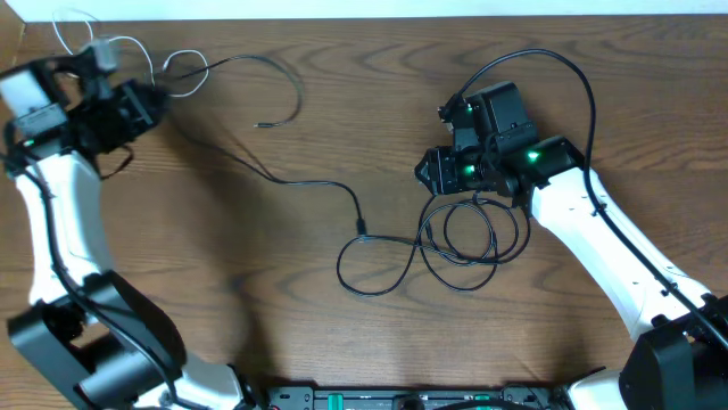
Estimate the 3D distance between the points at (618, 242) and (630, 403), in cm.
15.1
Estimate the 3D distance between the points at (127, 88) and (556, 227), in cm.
54.5
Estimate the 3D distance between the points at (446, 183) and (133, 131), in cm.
42.8
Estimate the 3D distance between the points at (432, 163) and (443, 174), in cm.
2.8
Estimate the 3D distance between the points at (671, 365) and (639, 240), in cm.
11.5
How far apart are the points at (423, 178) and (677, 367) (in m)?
0.43
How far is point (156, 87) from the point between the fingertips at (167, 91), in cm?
2.6
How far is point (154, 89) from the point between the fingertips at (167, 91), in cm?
3.2
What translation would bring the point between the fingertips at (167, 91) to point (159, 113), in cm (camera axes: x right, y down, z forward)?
0.4, 4.0, -4.1
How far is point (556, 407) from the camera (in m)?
0.70
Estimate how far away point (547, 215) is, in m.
0.54
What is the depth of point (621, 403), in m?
0.55
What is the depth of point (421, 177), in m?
0.78
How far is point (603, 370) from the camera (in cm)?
68.9
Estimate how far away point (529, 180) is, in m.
0.54
